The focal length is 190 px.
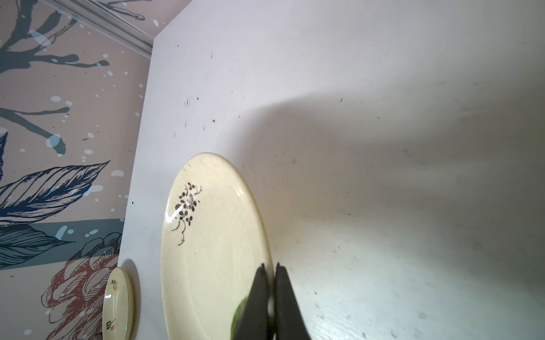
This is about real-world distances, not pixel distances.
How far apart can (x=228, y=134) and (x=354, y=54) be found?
0.169 m

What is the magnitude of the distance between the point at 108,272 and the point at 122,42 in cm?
57.3

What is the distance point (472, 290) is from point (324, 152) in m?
0.119

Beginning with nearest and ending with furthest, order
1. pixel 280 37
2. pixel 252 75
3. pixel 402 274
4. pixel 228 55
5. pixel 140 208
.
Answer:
pixel 402 274, pixel 280 37, pixel 252 75, pixel 228 55, pixel 140 208

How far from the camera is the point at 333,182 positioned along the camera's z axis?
0.162 metres

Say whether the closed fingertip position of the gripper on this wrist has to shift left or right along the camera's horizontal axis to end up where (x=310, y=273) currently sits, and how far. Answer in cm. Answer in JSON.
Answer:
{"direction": "right", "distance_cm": 3.4}

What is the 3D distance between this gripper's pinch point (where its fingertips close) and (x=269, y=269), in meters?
0.010

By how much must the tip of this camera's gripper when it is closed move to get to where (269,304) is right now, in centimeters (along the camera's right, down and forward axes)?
(-0.1, -0.1, -2.0)

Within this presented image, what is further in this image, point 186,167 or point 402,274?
point 186,167

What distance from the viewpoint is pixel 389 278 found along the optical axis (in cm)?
13.0

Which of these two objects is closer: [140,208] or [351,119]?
[351,119]

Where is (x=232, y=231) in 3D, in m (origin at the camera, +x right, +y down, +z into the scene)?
(-0.027, 0.042, 0.135)

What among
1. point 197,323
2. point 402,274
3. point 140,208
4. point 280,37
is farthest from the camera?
point 140,208

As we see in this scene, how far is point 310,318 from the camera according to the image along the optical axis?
0.522 ft

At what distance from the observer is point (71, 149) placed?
0.446m

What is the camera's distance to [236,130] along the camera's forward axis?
251 mm

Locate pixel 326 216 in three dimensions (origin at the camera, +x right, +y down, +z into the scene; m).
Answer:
(0.048, 0.038, 0.162)

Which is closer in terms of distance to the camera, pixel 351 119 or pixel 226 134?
pixel 351 119

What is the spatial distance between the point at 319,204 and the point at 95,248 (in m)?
0.602

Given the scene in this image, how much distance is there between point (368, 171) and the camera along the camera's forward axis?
0.483 ft

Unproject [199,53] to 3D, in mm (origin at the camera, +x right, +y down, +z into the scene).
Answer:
(-128, -192, 343)

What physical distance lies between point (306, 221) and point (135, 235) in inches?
16.18

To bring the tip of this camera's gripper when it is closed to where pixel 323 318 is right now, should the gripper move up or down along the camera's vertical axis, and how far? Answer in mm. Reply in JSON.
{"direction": "down", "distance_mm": 62}

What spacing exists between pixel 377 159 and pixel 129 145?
61.5 centimetres

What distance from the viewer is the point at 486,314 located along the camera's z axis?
0.336ft

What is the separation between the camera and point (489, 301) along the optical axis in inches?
4.03

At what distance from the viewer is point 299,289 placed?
0.552 feet
